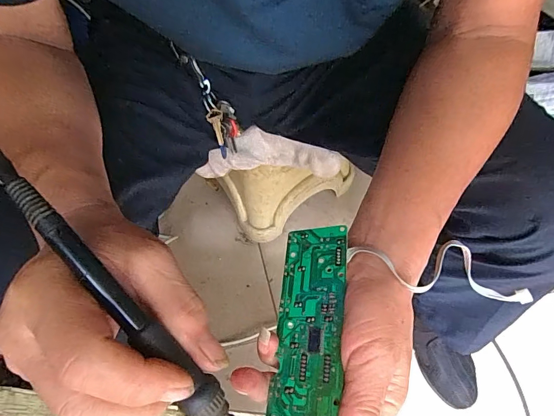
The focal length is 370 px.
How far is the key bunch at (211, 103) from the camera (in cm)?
48.5
